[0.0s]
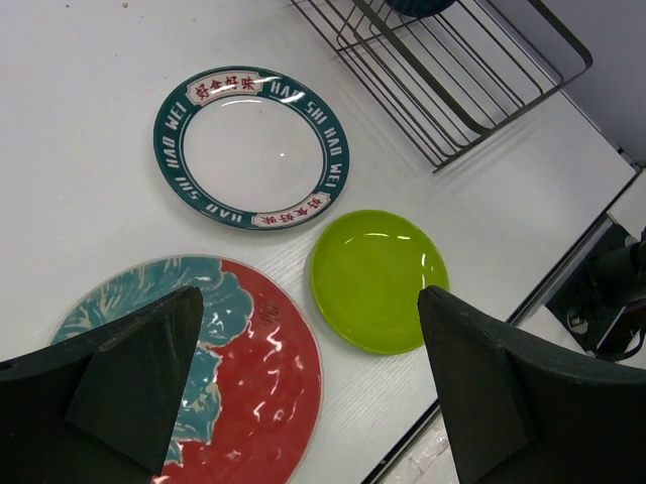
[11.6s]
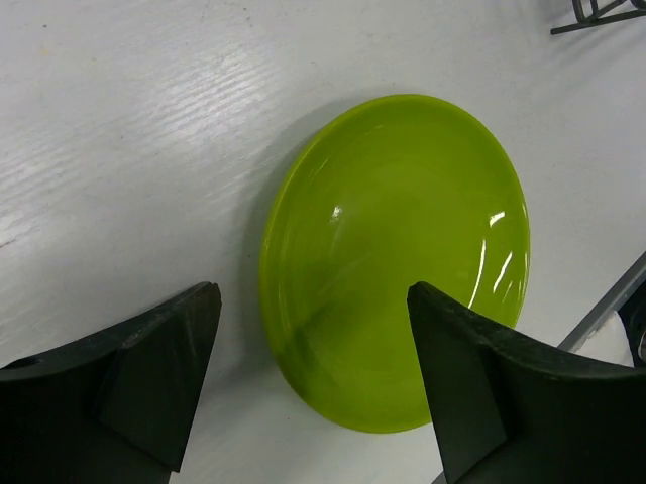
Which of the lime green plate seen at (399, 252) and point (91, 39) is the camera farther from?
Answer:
the lime green plate seen at (399, 252)
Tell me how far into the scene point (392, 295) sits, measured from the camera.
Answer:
18.4 cm
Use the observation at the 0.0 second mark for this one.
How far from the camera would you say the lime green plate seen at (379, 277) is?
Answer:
40.6 cm
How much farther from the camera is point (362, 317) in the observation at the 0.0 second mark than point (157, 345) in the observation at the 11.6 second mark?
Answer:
28.4 cm
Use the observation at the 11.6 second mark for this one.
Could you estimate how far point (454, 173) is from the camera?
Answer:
19.1 cm
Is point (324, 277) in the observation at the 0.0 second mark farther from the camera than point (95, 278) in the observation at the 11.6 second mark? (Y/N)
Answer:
Y
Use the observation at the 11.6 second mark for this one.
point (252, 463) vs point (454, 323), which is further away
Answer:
point (252, 463)
